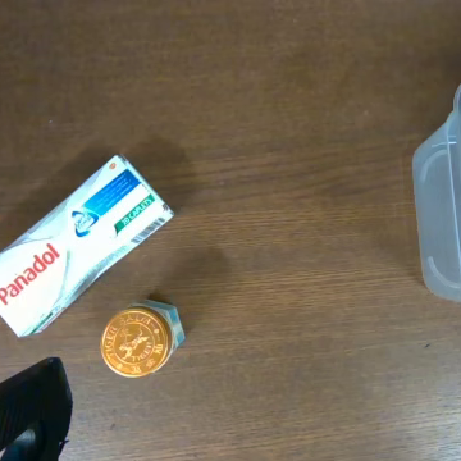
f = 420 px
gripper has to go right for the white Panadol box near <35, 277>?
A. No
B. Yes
A
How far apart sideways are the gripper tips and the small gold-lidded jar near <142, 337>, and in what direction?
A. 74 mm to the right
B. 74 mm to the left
B
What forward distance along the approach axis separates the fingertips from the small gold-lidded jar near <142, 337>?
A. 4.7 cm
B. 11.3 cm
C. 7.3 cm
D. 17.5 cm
B
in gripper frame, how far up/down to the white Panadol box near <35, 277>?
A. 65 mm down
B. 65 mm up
A
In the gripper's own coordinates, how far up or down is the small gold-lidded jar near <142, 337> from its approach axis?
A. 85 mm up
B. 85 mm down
B
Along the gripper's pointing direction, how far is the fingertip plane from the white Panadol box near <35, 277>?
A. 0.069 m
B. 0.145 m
B
